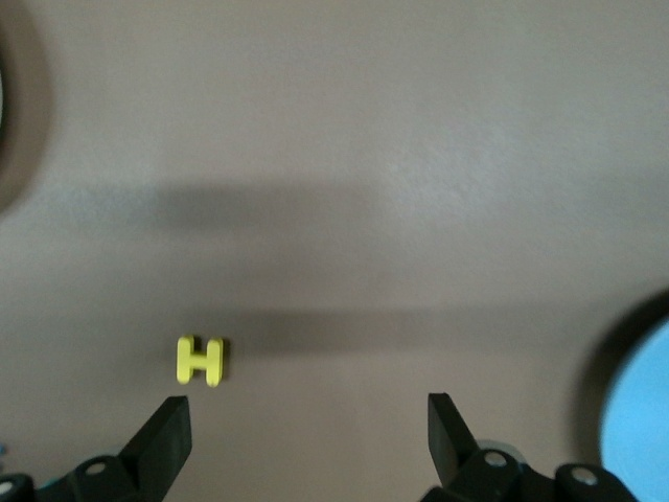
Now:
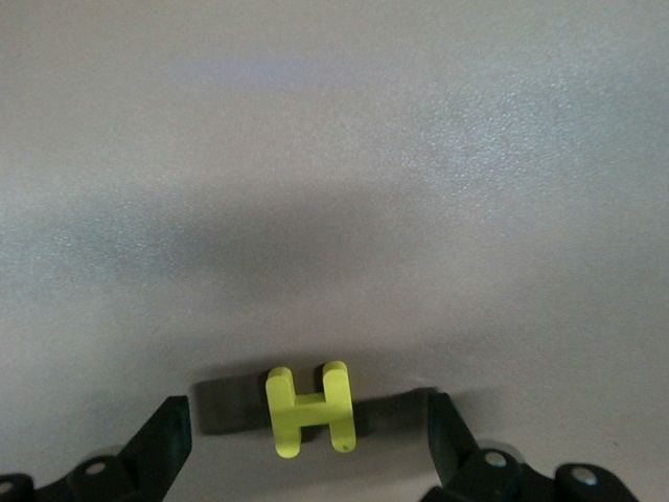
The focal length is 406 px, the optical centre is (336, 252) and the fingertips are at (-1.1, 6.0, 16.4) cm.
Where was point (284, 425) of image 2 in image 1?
[183, 365]
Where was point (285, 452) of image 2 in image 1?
[182, 380]
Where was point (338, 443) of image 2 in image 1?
[209, 380]
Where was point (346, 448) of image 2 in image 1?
[213, 383]
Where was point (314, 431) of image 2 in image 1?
[199, 372]
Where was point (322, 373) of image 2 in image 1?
[208, 342]
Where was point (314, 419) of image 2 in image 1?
[199, 365]
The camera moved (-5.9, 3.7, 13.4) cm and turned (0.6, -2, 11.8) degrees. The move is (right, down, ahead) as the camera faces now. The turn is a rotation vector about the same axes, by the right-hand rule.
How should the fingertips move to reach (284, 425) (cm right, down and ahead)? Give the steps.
In image 1: (183, 365)
Lens distortion: small
Without the rotation = (183, 365) rotated by (-0.6, 2, -11.8) degrees = (225, 396)
Shift in x = 225 - 284 = -59 px
Pixels from centre = 225 - 336 = -111 px
Depth = (focal length × move right - pixels from centre × move ahead) / shift = (406 × (-5.9) - (-111) × 13.4) / (-59) = (-2395.4 - (-1487.4)) / (-59) = -908 / (-59) = 15.4 cm
Right of the camera = (x - centre x) × depth / focal length = (284 - 336) × 15.4 / 406 = -2.0 cm
Down from the camera = (y - centre y) × depth / focal length = (425 - 252) × 15.4 / 406 = 6.6 cm
From the fingertips = (right, down, depth) - fingertips = (-2.0, 6.6, 15.4) - (-1.1, 6.0, 16.4) = (-0.9, 0.6, -1.0) cm
Between the fingers? yes
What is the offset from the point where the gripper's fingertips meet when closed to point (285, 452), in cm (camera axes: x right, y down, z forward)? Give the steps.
In image 1: (182, 380)
Lens distortion: too large to triangulate
Estimated depth ≈ 14.6 cm
Right of the camera = (x - centre x) × depth / focal length = (285 - 336) × 14.6 / 406 = -1.8 cm
Down from the camera = (y - centre y) × depth / focal length = (452 - 252) × 14.6 / 406 = 7.2 cm
From the fingertips = (right, down, depth) - fingertips = (-1.8, 7.2, 14.6) - (-1.1, 6.0, 16.4) = (-0.7, 1.2, -1.8) cm
Between the fingers? maybe
